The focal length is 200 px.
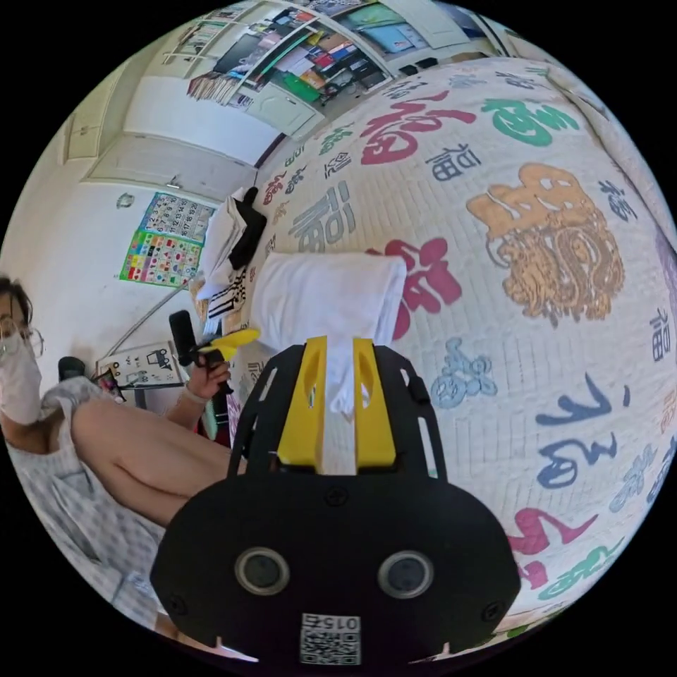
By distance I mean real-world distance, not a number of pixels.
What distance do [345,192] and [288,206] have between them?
7.69 inches

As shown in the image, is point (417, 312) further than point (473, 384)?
Yes

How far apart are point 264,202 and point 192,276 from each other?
1404 millimetres

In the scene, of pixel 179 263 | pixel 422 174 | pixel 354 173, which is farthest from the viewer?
pixel 179 263

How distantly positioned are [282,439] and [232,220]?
0.631 metres

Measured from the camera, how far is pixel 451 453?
0.166m

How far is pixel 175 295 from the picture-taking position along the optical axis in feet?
4.291

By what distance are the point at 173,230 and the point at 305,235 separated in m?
1.907

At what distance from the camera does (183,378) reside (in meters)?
1.134

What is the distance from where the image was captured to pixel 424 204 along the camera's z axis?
193 mm

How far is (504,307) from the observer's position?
5.63 inches

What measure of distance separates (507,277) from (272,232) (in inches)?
19.34

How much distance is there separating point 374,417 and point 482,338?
155 mm

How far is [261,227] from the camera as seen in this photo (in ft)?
1.553

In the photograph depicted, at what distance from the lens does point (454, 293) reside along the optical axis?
0.583ft

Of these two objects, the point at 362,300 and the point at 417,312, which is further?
the point at 362,300

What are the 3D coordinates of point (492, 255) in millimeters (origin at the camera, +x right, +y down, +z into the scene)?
(155, -87, 149)

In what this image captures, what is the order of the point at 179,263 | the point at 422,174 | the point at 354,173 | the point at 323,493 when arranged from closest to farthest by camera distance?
the point at 323,493
the point at 422,174
the point at 354,173
the point at 179,263

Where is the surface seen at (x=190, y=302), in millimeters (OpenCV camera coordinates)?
(-1221, -340, 1382)

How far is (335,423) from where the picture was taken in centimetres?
27.3

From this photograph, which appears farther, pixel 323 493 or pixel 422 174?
pixel 422 174

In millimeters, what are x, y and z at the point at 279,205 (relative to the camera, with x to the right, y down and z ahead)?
(-149, -362, 437)

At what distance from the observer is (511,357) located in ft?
0.452
